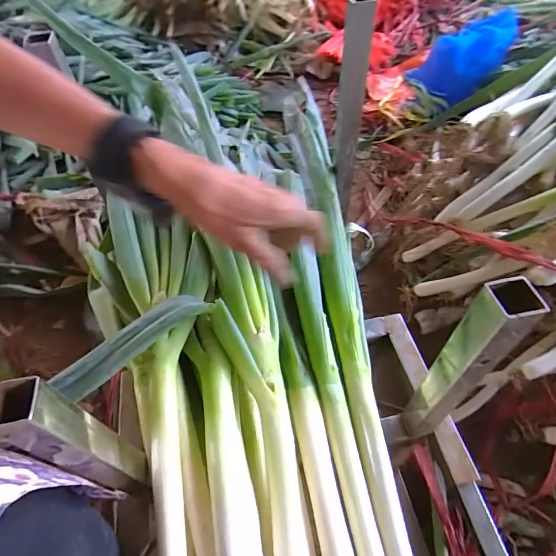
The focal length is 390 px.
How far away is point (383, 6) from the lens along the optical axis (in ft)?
4.15

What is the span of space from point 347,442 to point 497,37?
1.02m

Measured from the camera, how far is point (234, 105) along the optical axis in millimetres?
1057

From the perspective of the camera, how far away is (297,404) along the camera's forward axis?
37.7 cm

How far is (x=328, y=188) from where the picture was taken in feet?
1.66

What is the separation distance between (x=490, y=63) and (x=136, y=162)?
0.99 m

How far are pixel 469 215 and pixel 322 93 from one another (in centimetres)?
68.0

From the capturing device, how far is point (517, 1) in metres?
1.21

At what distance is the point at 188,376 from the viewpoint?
35.9 cm

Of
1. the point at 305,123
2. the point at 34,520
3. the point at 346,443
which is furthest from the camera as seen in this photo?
the point at 305,123

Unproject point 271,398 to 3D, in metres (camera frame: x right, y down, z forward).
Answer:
(-0.006, 0.107, 0.343)

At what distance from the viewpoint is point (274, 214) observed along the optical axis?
11.86 inches

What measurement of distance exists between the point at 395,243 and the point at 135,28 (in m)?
1.20

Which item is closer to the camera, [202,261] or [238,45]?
[202,261]

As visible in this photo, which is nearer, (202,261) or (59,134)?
(59,134)

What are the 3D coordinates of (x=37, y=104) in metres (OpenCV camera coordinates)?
(-0.165, -0.118, 0.268)

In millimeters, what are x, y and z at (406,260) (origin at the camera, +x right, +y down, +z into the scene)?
(226, -30, 684)

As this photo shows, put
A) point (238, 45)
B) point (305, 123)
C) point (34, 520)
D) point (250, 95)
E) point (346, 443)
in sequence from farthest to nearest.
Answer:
point (238, 45) > point (250, 95) > point (305, 123) > point (346, 443) > point (34, 520)

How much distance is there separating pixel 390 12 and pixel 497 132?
32.66 inches

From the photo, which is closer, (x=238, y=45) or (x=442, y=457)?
(x=442, y=457)

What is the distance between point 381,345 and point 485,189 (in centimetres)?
34.7

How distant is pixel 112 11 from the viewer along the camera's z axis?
1.37 metres

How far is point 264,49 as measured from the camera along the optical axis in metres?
1.25
